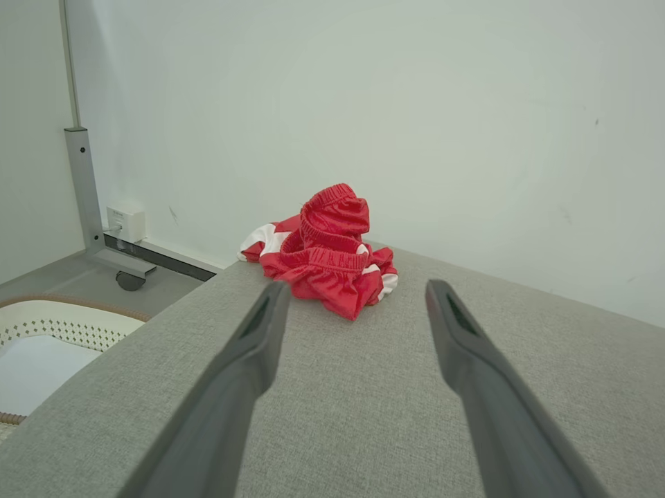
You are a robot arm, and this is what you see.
What is the Euclidean distance between pixel (325, 341) and pixel (104, 111)? Measure in m. Just the number.
0.939

Determine the distance from pixel (524, 28) to pixel (56, 124). Measure in m. Just the number.
0.947

Determine whether pixel (397, 63) or pixel (473, 370) is closer to the camera.
pixel (473, 370)

